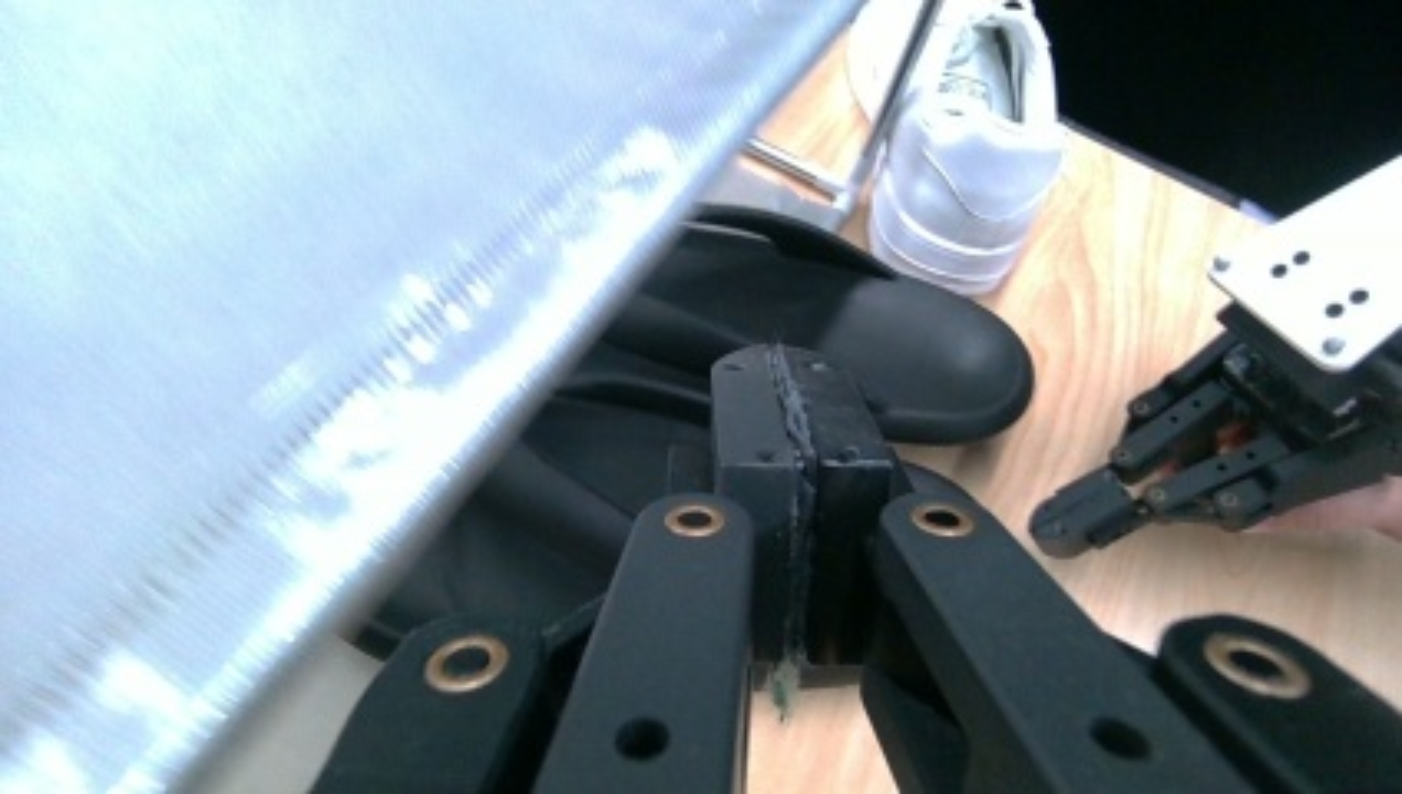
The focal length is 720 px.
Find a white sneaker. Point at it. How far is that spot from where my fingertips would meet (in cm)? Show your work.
Where the fingertips would meet: at (765, 409), depth ≈ 11.2 cm
White sneaker: at (977, 143), depth ≈ 33.0 cm
Ahead = object depth - fingertip depth = 33.0 - 11.2 = 21.8 cm
Right of the fingertips ≈ 11.8 cm
Down from the fingertips ≈ -11.9 cm
Straight-line distance = √(ahead² + right² + down²) = √(21.8² + 11.8² + (-11.9)²) = 27.5 cm
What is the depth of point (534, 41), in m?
0.172
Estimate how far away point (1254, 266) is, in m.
0.235
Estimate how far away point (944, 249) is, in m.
0.370
